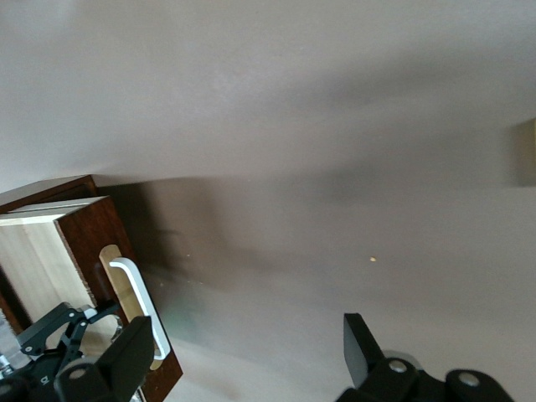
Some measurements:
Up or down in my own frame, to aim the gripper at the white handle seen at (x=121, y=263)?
down
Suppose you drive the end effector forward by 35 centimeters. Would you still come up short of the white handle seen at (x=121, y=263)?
no
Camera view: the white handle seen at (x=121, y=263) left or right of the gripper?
left
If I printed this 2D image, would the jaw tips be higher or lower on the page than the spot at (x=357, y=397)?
higher
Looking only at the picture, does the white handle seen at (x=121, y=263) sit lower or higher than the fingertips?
higher
